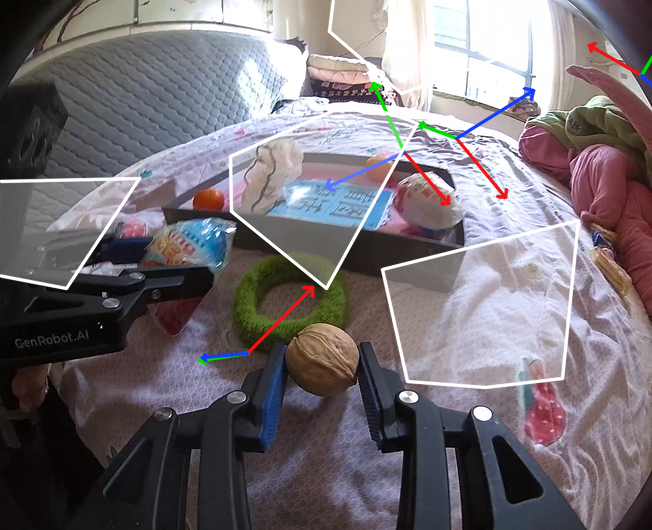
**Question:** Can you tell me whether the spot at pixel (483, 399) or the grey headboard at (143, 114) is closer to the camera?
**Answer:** spot at pixel (483, 399)

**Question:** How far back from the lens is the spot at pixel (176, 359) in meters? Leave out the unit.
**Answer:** 0.136

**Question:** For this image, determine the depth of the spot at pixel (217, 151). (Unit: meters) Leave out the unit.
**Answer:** 0.466

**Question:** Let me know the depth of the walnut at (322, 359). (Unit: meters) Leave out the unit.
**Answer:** 0.100

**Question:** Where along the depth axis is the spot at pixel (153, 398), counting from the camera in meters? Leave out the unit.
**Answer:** 0.111

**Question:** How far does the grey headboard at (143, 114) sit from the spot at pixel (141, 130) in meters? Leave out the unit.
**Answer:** 0.062

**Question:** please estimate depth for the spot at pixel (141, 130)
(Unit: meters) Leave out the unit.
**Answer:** 0.543

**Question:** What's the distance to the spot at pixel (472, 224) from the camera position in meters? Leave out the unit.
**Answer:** 0.240

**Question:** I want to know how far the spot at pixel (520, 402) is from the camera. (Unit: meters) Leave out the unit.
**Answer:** 0.090

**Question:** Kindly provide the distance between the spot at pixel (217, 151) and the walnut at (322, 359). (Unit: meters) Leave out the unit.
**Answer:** 0.545

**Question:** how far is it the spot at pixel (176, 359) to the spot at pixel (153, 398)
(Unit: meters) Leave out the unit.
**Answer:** 0.032

